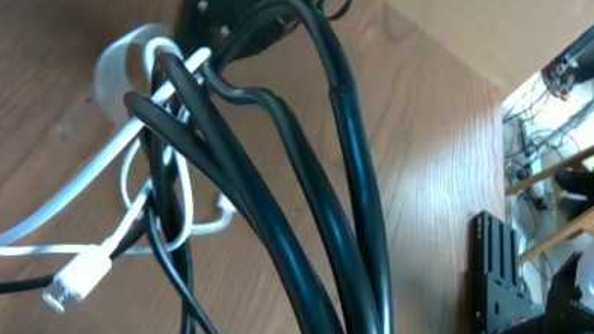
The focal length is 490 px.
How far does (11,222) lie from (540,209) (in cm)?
229.0

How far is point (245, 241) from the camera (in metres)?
0.438

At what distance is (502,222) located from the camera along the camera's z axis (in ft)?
2.017

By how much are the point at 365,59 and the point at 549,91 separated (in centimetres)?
314.8

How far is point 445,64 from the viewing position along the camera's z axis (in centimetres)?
82.3

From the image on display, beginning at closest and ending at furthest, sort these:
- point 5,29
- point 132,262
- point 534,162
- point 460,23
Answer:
point 132,262 < point 5,29 < point 460,23 < point 534,162

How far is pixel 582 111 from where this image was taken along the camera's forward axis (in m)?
2.863

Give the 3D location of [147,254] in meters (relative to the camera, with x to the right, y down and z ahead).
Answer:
(-0.112, 0.067, 0.389)

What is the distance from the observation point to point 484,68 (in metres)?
0.866

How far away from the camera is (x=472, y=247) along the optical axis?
1.914 feet

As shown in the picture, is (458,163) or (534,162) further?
(534,162)

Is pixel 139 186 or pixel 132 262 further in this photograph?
pixel 139 186

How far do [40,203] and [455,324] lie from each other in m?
0.397

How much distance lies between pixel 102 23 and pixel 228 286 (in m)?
0.282

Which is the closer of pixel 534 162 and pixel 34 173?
pixel 34 173

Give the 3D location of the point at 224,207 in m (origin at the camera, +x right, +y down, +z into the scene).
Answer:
(-0.062, 0.036, 0.443)

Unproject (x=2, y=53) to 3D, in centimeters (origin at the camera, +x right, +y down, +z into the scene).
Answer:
(-23.1, -8.9, 43.6)

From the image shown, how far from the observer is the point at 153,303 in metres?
0.371

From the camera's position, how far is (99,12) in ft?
1.681

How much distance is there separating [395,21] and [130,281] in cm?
62.0

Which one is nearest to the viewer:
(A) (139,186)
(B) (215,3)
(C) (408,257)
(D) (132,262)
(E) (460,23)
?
(B) (215,3)

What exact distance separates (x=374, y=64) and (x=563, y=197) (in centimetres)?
170.6

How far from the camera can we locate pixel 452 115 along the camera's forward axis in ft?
2.429
